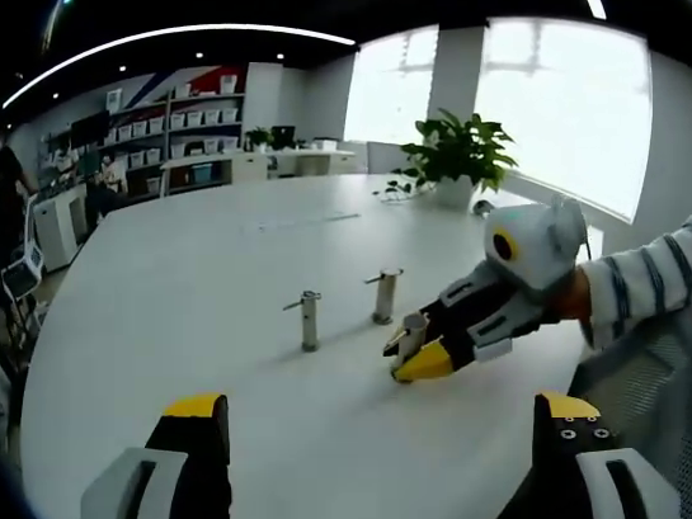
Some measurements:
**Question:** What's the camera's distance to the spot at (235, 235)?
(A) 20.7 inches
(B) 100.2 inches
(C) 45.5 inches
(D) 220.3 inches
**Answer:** A

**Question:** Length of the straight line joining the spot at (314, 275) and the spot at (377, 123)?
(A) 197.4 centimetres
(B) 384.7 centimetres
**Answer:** B

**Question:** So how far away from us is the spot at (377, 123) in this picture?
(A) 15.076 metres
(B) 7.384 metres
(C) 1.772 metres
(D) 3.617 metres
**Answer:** D

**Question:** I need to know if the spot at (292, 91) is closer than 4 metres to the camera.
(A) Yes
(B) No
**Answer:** B

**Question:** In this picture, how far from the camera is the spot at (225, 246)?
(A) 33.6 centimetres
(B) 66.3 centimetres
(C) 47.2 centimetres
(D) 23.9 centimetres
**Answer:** C

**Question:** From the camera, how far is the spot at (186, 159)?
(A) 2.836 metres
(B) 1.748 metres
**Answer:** A

